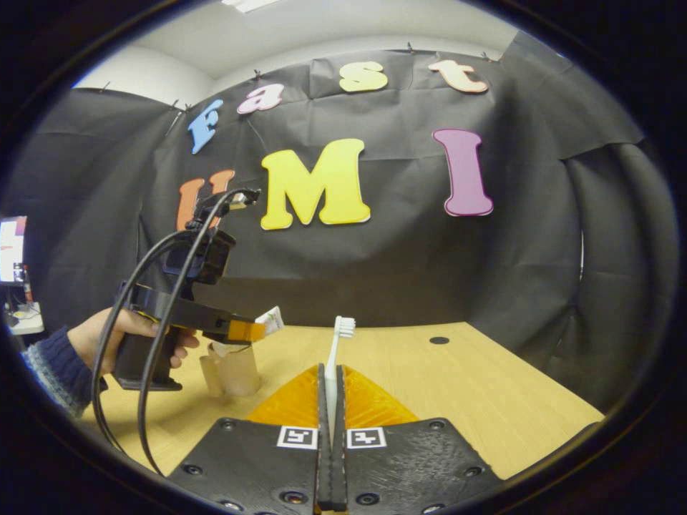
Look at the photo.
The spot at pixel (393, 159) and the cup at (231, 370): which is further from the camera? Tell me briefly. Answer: The spot at pixel (393, 159) is more distant.
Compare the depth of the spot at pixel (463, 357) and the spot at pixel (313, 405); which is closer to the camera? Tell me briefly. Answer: Closer: the spot at pixel (313, 405)
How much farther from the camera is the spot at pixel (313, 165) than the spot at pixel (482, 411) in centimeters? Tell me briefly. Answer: That's about 47.6 centimeters.
